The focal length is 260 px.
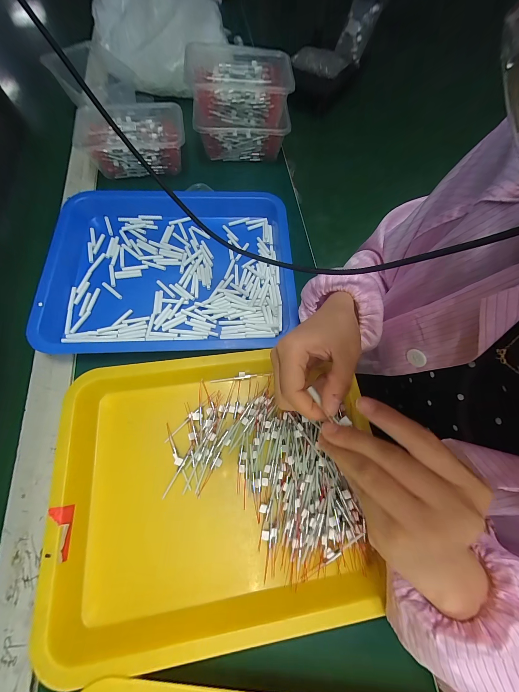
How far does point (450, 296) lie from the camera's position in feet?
0.716

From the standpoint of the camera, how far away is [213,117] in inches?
16.73

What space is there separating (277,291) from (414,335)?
18.4cm

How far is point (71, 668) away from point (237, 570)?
5.53 inches

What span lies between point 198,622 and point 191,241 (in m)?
0.446

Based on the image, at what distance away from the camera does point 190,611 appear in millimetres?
239

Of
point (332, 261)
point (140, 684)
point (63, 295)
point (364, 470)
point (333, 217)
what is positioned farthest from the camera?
point (333, 217)

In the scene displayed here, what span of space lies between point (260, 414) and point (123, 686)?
0.239 meters

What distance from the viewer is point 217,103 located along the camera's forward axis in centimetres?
40.9

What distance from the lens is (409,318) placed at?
0.258 m

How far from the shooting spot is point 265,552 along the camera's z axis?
0.263m

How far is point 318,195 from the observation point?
136.1 centimetres

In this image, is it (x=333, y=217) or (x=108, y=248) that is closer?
(x=108, y=248)

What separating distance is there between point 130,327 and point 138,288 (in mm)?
63

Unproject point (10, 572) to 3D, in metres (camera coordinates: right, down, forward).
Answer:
(-0.242, 0.220, 0.250)

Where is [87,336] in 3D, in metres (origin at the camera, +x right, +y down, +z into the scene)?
(-0.222, -0.012, 0.333)

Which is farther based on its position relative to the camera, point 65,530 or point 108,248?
point 108,248

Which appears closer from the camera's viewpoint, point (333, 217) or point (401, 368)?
point (401, 368)

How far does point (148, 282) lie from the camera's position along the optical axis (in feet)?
1.227

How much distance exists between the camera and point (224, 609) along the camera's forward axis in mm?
238

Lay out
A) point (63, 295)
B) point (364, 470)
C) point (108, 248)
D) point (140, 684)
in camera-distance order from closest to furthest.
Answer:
point (364, 470)
point (140, 684)
point (63, 295)
point (108, 248)

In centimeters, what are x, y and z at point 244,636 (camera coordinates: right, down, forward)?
(-1.2, 24.8, 22.0)
